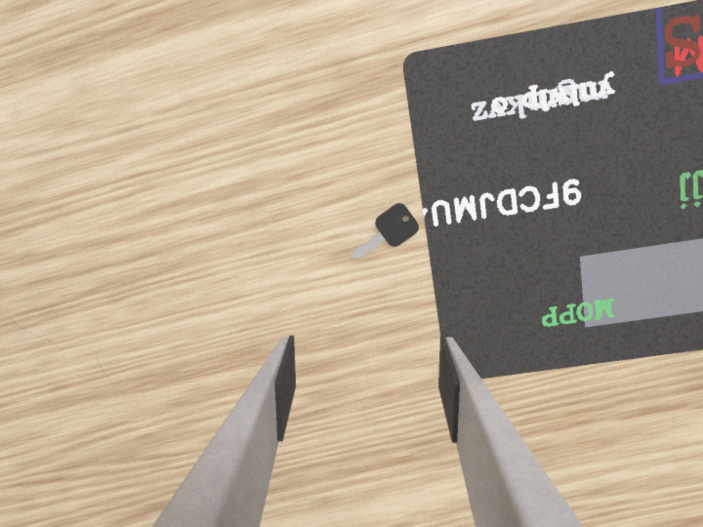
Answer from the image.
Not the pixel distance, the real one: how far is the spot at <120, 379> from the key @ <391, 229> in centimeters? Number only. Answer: 20.9
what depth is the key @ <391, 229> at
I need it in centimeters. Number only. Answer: 35.8
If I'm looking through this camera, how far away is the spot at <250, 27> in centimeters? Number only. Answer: 33.5
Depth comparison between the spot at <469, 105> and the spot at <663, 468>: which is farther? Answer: spot at <663, 468>
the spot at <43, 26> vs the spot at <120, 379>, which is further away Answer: spot at <120, 379>
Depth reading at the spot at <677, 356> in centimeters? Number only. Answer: 37.2
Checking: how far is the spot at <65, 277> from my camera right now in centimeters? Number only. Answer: 37.9
